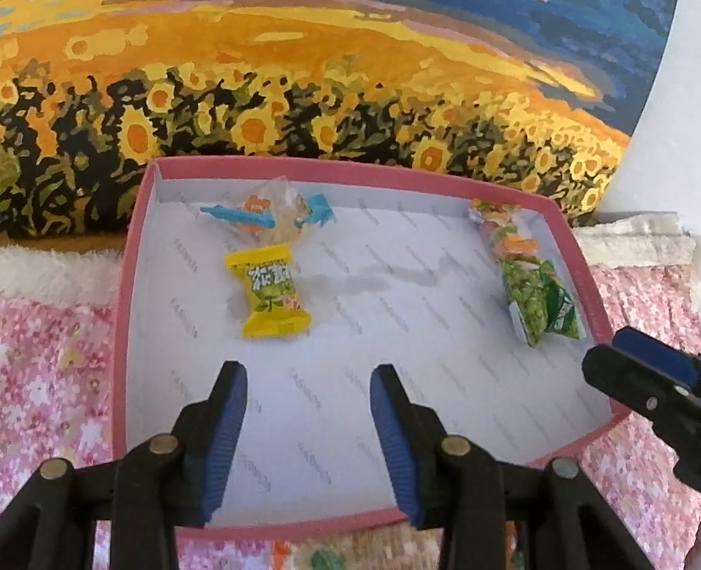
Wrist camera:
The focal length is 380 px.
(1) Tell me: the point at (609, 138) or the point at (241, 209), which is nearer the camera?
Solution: point at (241, 209)
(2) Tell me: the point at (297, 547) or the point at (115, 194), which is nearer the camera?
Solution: point at (297, 547)
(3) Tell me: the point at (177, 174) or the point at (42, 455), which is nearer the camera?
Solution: point at (42, 455)
